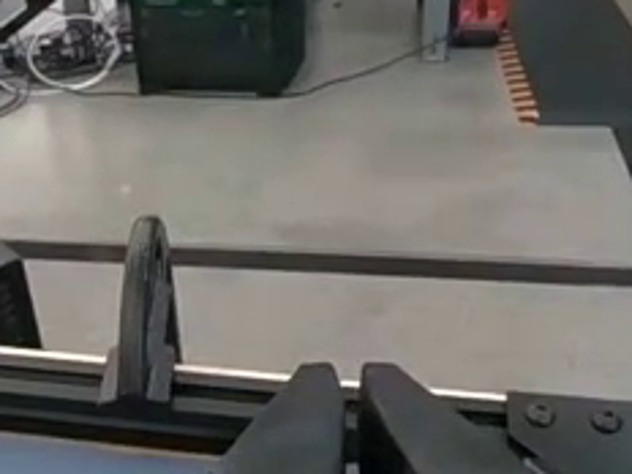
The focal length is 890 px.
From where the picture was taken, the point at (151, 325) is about 0.3 m away.
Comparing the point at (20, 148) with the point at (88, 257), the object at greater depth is the point at (20, 148).
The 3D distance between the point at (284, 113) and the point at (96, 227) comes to 0.7 m.
